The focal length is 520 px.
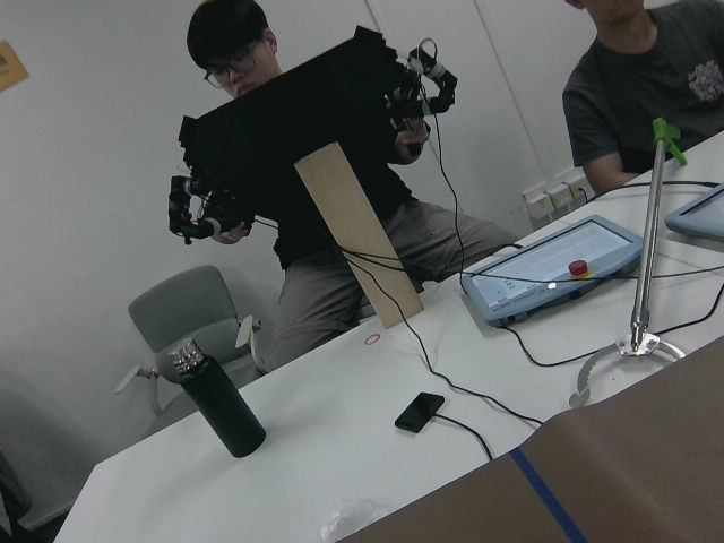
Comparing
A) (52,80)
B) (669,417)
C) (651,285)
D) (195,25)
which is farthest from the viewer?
(52,80)

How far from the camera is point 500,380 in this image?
0.723 m

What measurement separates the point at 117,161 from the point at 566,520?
2.027m

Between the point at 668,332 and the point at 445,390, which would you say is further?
the point at 445,390

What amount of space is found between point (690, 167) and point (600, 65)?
43.6cm

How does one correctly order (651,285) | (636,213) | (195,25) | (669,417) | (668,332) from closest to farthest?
1. (669,417)
2. (668,332)
3. (651,285)
4. (636,213)
5. (195,25)

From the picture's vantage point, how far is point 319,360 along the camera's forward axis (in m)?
0.980

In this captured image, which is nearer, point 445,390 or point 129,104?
point 445,390

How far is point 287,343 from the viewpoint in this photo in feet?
4.359

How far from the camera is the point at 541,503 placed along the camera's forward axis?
428 millimetres

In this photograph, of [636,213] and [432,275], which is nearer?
[636,213]

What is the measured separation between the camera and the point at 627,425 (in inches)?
17.89

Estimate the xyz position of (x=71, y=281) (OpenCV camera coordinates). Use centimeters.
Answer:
(-113.2, 2.9, 204.8)

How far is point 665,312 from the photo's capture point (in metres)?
0.669

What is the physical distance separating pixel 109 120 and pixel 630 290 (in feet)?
6.197

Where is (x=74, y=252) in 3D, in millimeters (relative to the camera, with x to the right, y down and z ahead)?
(-1113, -81, 2028)

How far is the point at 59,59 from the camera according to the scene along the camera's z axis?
1.872 metres

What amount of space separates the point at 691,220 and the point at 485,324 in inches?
13.56

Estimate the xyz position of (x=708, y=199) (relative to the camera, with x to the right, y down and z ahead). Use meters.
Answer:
(0.551, -0.118, 0.831)

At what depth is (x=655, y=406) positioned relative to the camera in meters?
0.458

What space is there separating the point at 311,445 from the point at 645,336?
1.591ft

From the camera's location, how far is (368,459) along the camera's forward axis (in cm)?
71.3

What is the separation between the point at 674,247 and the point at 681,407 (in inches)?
16.79
